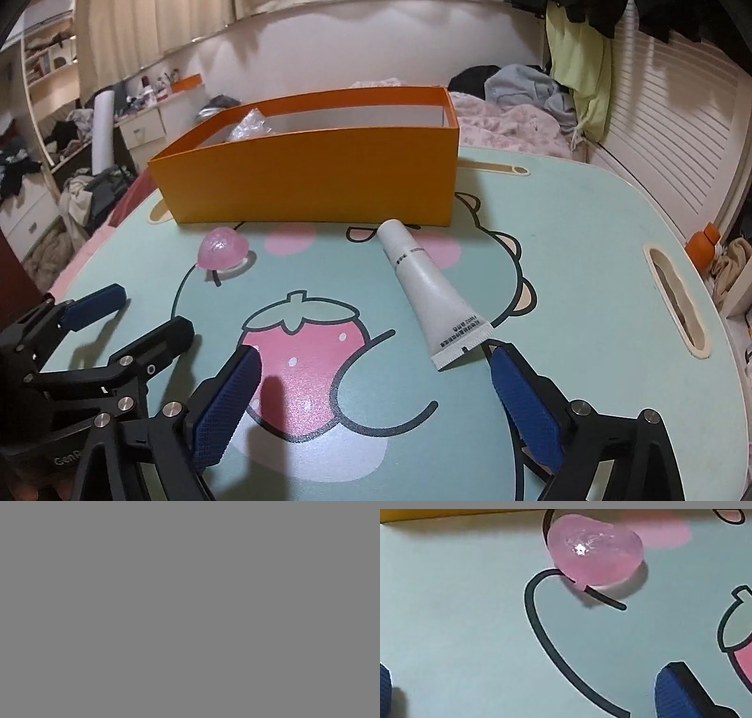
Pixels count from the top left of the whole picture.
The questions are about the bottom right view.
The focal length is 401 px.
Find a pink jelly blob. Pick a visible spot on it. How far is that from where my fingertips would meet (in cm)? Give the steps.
Where the fingertips would meet: at (519, 666), depth ≈ 13.1 cm
Pink jelly blob: at (593, 549), depth ≈ 15.1 cm
Forward = object depth - fingertip depth = 15.1 - 13.1 = 2.0 cm
Right of the fingertips ≈ 2.8 cm
Down from the fingertips ≈ -4.0 cm
Straight-line distance = √(forward² + right² + down²) = √(2.0² + 2.8² + (-4.0)²) = 5.3 cm
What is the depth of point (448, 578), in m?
0.158
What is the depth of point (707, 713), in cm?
8.4
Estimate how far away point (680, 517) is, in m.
0.189
